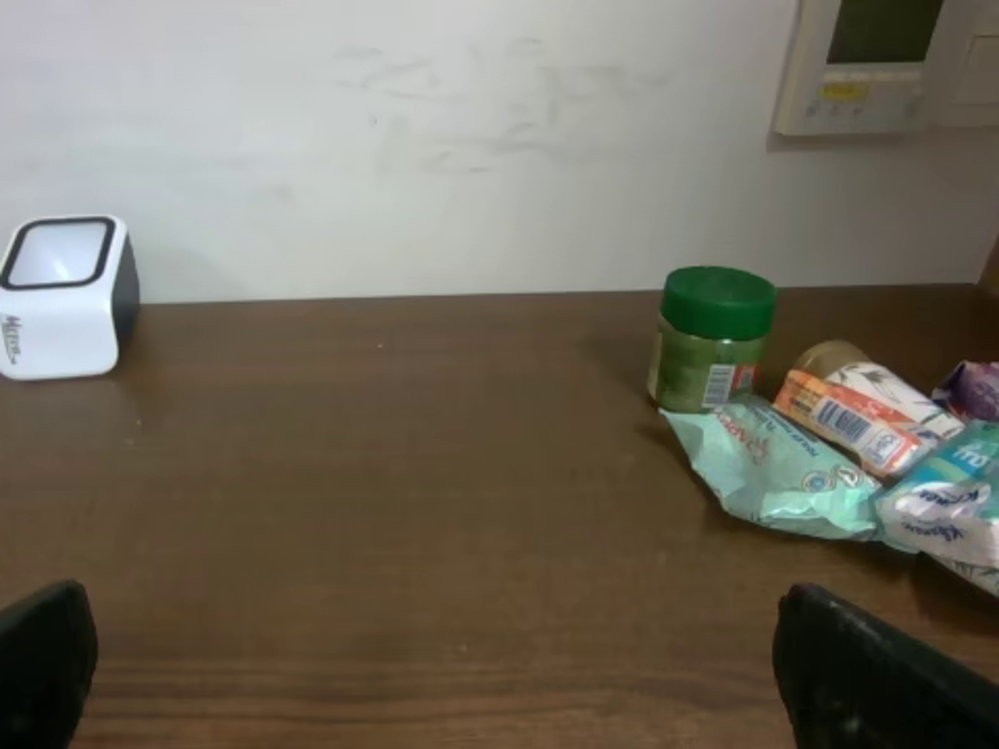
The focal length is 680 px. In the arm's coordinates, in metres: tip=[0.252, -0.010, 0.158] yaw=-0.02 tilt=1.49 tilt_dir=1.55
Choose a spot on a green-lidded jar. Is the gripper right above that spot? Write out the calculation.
Green-lidded jar: at (712, 336)
Spot straight below the gripper: below the image
Error right in the image ~ 0.168 m
Error up in the image ~ 0.300 m
Image right, in the arm's axes = (cos(yaw), sin(yaw)) = (cos(-0.02), sin(-0.02)) = (1.000, -0.020)
Image up, in the arm's axes = (-sin(yaw), cos(yaw)) = (0.020, 1.000)
Move = error right * image right + error up * image up = 0.168 * (1.000, -0.020) + 0.300 * (0.020, 1.000) = (0.174, 0.297) m
New position = tip + move = (0.252, -0.010) + (0.174, 0.297) = (0.426, 0.287) m
Length of the move = sqrt(0.174**2 + 0.297**2) = 0.344 m
Lined up (within 0.02 m)? 0.344 >= 0.02, so no
